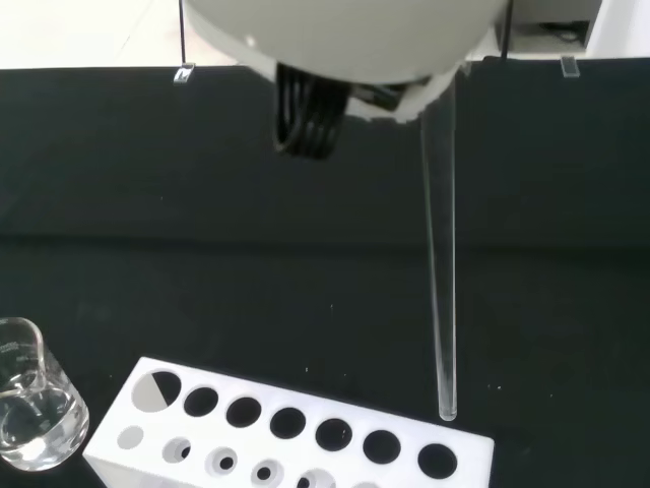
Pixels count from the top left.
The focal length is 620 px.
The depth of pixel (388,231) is 23.4 inches.
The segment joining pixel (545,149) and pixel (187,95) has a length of 17.4 inches.
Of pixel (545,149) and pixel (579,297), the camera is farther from pixel (545,149).
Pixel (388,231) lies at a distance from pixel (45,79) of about 21.7 inches.
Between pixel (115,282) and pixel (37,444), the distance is 7.0 inches.
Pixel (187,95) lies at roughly 31.3 inches from the camera.
